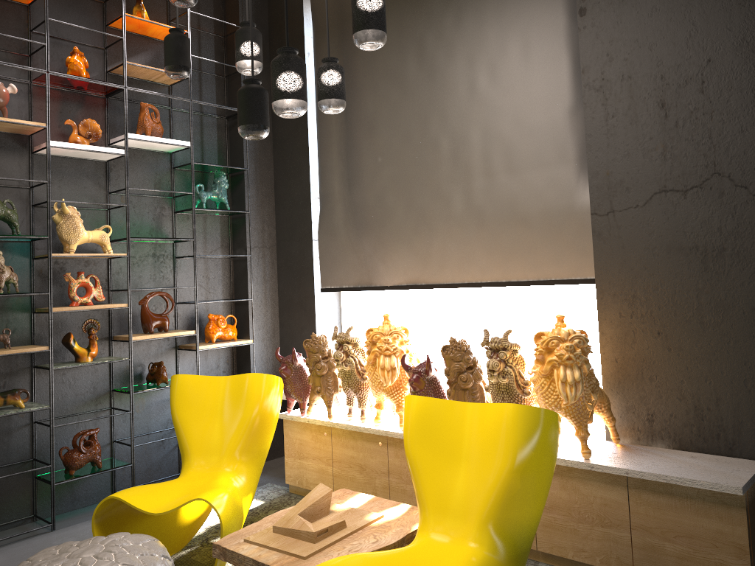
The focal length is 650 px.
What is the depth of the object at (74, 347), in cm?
414.2
